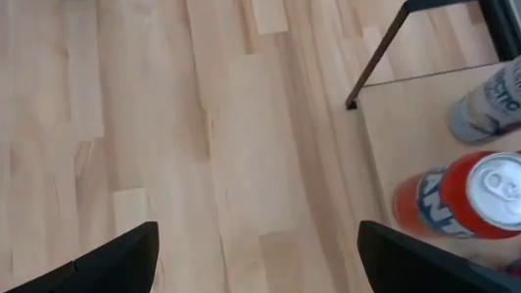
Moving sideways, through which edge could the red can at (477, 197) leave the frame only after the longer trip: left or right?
Left.
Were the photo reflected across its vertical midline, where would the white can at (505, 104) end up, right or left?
Left.
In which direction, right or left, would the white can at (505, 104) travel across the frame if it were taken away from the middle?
Right.
